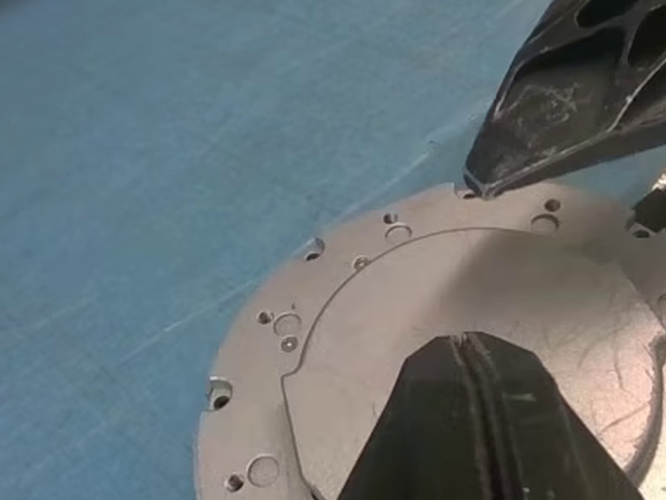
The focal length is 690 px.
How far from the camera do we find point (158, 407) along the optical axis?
0.176 m

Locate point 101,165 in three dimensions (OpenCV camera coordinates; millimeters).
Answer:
(-81, -29, 251)

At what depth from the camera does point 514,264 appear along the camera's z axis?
0.129m

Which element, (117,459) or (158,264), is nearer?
(117,459)

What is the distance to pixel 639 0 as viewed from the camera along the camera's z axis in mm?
90

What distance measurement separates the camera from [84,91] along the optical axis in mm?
289

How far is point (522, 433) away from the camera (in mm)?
66

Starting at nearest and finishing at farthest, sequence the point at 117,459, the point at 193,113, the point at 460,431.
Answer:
the point at 460,431, the point at 117,459, the point at 193,113

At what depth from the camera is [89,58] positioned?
30.8 centimetres

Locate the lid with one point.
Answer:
(488, 328)

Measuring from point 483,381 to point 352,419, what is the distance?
0.136ft

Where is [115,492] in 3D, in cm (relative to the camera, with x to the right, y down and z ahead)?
(-5.1, 5.8, 16.2)

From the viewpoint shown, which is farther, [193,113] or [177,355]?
[193,113]

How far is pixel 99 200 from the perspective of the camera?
238mm

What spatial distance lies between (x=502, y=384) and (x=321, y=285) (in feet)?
0.229

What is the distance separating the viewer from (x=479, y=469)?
0.063 m

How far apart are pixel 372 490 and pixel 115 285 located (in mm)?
158
